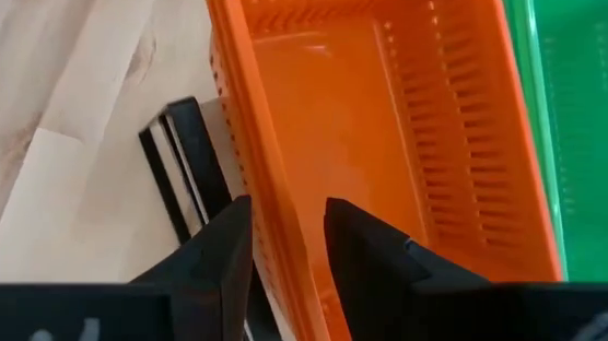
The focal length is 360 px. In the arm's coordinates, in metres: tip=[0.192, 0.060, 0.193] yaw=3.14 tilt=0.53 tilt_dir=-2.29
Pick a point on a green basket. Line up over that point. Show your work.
Green basket: pixel (557, 1)
Going straight down, the gripper lands at: (293, 208)
Error right in the image ≈ 0.150 m
Error up in the image ≈ 0.093 m
Image right, in the arm's axes = (cos(yaw), sin(yaw)) = (cos(3.14), sin(3.14)) = (-1.000, 0.002)
Image up, in the arm's axes = (-sin(yaw), cos(yaw)) = (-0.002, -1.000)
Move = error right · image right + error up · image up = 0.150 · (-1.000, 0.002) + 0.093 · (-0.002, -1.000) = (-0.150, -0.093) m
Target = tip + move = (0.192, 0.060) + (-0.150, -0.093) = (0.042, -0.033) m
Distance to move = √((-0.150)² + (-0.093)²) = 0.176 m
Lined up to begin with (within 0.02 m)? 0.176 ≥ 0.02, so no
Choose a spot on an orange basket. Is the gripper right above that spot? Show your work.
Orange basket: pixel (362, 61)
Going straight down, the gripper lands at: (293, 208)
Error right in the image ≈ 0.069 m
Error up in the image ≈ 0.067 m
Image right, in the arm's axes = (cos(yaw), sin(yaw)) = (cos(3.14), sin(3.14)) = (-1.000, 0.002)
Image up, in the arm's axes = (-sin(yaw), cos(yaw)) = (-0.002, -1.000)
Move = error right · image right + error up · image up = 0.069 · (-1.000, 0.002) + 0.067 · (-0.002, -1.000) = (-0.069, -0.067) m
Target = tip + move = (0.192, 0.060) + (-0.069, -0.067) = (0.123, -0.007) m
Distance to move = √((-0.069)² + (-0.067)²) = 0.096 m
Lined up (within 0.02 m)? 0.096 ≥ 0.02, so no
